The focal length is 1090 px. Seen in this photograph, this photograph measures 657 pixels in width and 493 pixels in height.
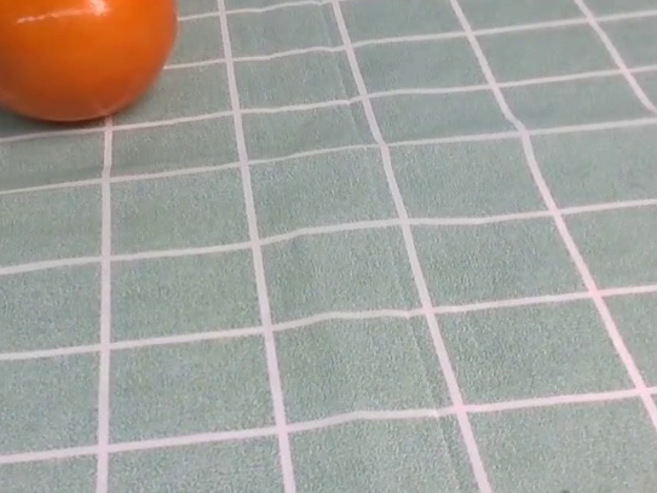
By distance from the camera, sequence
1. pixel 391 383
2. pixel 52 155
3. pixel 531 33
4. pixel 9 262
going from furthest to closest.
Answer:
pixel 531 33
pixel 52 155
pixel 9 262
pixel 391 383

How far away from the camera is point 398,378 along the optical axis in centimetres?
30.4

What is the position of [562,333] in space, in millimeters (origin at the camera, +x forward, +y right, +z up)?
(317, 65, -25)

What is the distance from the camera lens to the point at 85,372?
1.008 feet

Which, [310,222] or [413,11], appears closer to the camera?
[310,222]

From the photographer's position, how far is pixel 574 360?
30.9 centimetres

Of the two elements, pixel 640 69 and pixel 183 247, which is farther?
pixel 640 69

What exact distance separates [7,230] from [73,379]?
0.08m

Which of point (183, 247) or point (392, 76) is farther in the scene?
point (392, 76)

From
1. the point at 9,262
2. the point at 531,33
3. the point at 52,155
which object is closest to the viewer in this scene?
the point at 9,262

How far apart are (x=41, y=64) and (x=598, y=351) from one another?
206mm

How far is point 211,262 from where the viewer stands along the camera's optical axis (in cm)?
34.5

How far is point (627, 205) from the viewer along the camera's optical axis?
36.2cm

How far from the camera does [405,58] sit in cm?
43.9

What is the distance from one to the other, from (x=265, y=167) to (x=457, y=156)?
66 millimetres

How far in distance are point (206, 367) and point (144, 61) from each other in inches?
5.27

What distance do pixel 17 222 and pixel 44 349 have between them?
0.07 metres

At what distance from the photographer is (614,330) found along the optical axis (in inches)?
12.50

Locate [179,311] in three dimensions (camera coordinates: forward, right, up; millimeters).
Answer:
(327, -45, -20)

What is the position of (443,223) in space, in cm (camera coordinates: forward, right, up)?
(35.8, 3.6, 0.7)

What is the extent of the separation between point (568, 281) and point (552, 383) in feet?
0.14

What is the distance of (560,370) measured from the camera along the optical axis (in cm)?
30.6

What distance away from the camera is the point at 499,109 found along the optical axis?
0.41 m
